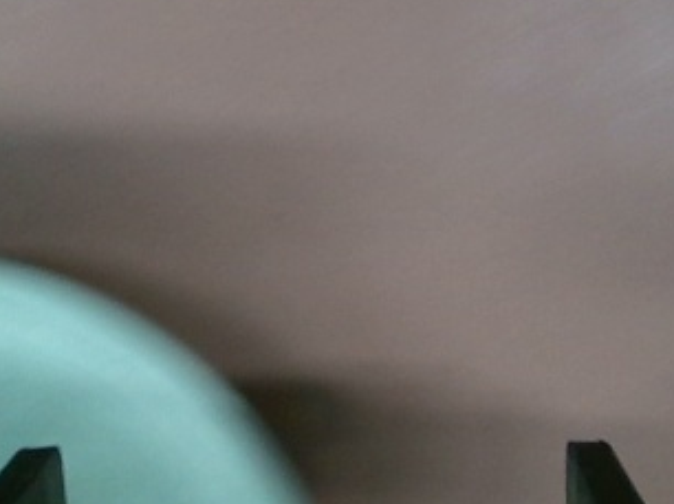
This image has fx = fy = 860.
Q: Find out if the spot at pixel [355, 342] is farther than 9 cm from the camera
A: Yep
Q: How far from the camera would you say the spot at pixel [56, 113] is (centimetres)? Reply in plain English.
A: Seen from the camera, the spot at pixel [56, 113] lies at a depth of 21.4 cm.
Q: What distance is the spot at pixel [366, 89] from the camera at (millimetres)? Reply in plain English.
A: Along the camera's viewing axis, the spot at pixel [366, 89] is 210 mm out.
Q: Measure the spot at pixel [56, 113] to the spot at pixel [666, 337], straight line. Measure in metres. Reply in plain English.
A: The distance from the spot at pixel [56, 113] to the spot at pixel [666, 337] is 0.165 m.
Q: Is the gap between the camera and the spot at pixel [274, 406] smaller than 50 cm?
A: Yep
